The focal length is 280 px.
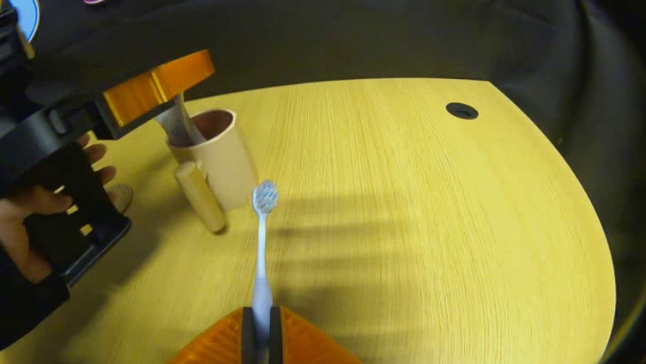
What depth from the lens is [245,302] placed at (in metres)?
0.211

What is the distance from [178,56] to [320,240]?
0.446 meters

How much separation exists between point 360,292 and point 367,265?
28mm

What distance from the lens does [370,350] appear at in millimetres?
174

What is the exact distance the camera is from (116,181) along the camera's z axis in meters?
0.360

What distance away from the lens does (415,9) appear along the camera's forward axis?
14.10 inches

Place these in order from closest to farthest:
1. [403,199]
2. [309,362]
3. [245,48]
[309,362]
[403,199]
[245,48]

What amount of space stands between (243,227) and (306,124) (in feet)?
0.689

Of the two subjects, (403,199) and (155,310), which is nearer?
(155,310)

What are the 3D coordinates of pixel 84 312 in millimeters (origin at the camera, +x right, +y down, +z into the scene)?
(-258, 172, 189)

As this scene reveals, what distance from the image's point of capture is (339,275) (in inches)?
8.94

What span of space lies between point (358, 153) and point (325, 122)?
0.094 m

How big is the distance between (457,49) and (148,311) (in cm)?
64.2

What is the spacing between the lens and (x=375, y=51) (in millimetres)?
441

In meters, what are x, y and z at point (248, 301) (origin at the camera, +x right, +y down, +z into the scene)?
(-0.060, 0.118, 0.212)

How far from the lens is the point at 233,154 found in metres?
0.261

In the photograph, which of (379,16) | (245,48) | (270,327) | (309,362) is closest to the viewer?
(309,362)

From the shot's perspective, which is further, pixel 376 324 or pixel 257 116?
pixel 257 116

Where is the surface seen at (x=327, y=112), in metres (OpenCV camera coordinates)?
(0.010, -0.123, 0.424)

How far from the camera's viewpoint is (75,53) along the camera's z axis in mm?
328

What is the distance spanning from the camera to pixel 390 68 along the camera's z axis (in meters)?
0.476

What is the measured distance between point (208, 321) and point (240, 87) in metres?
0.476

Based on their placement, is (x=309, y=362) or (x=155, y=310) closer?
(x=309, y=362)
